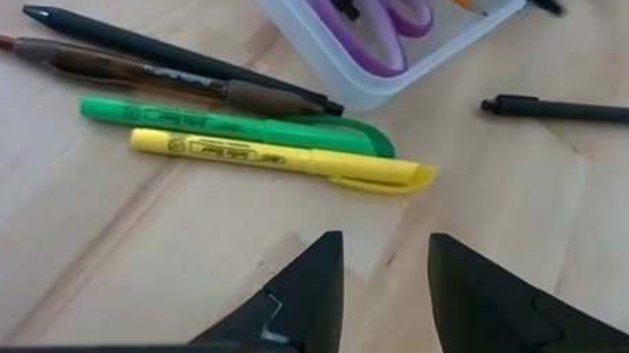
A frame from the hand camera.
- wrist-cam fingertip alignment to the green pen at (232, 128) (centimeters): 6.1 left and 0.6 up
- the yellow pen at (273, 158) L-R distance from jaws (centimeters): 4.3 left
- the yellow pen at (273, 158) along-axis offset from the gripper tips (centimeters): 9.5
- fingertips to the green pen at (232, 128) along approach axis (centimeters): 9.8
